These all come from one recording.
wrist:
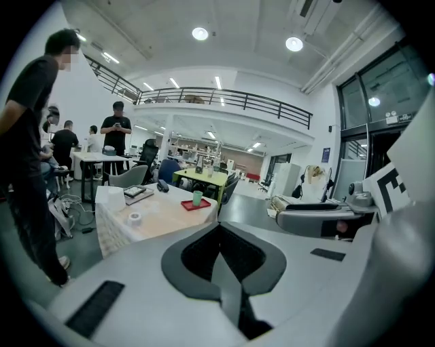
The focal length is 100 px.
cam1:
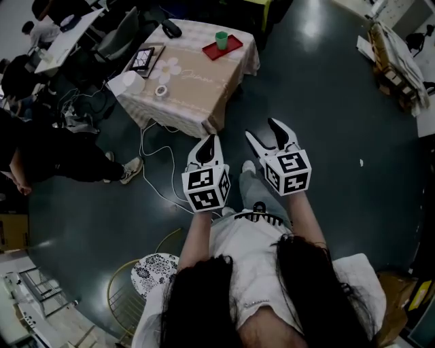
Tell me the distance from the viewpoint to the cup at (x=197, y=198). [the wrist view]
Approx. 0.66 m.
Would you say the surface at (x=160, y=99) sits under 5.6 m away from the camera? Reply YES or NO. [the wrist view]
YES.
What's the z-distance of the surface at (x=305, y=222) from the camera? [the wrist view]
Approx. 0.08 m.
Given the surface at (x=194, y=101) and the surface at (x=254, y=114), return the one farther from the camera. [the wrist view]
The surface at (x=194, y=101).
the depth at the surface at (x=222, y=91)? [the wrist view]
Approx. 3.22 m.
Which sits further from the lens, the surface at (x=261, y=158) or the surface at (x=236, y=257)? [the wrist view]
The surface at (x=261, y=158).
